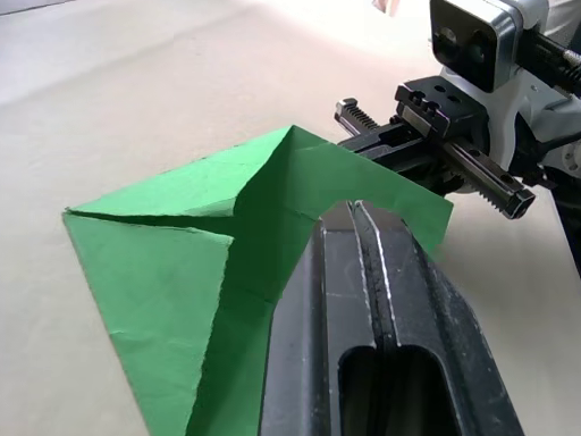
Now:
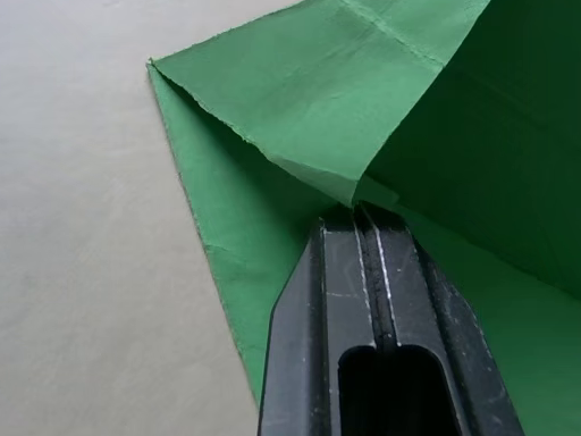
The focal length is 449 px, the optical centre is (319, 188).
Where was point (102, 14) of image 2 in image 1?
[39, 184]
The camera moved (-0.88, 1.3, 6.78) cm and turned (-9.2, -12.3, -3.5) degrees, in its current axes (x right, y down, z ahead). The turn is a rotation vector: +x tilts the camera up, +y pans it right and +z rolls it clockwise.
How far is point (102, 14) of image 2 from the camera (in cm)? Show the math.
Match in image 1: (39, 184)
Lens distortion: small
Without the rotation = (39, 184) rotated by (9.2, 12.3, 3.5) degrees = (158, 102)
Parallax in y = 102 − 14 = 88 px
Pixels from centre = 102 − 188 = -86 px
Depth = (focal length × move down − pixels from centre × move ahead) / parallax = (449 × 1.3 − (-86) × 6.78) / 88 = (583.7 − (-583.08)) / 88 = 1166.78 / 88 = 13.3 cm
